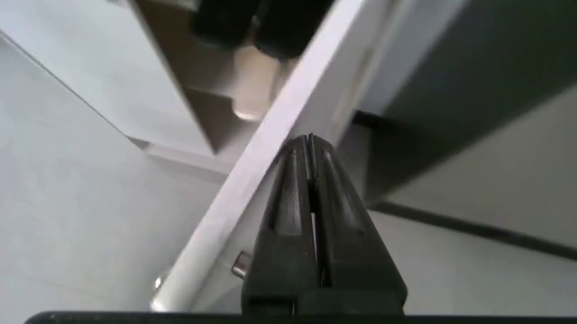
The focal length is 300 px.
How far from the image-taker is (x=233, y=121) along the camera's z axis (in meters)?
0.870

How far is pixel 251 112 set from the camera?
0.624 meters

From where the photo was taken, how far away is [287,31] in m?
0.387

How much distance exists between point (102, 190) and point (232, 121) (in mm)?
514

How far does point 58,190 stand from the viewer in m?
0.981

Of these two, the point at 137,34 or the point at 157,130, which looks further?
the point at 157,130

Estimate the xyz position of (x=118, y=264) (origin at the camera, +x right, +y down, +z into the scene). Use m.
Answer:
(-0.509, 0.321, 0.893)

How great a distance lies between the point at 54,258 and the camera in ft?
2.955

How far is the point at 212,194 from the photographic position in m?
0.957

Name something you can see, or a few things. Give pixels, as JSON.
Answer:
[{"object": "open door", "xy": [246, 174]}]

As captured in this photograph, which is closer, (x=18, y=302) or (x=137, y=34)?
(x=137, y=34)

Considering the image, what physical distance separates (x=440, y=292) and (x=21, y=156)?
57.74 inches

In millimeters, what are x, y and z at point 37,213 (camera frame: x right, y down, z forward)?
(-807, 177, 951)

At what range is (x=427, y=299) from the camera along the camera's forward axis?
0.855 metres

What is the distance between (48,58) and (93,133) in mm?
618

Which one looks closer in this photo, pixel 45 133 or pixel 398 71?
pixel 398 71

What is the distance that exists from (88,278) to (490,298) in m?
1.205

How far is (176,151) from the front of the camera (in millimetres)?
1017
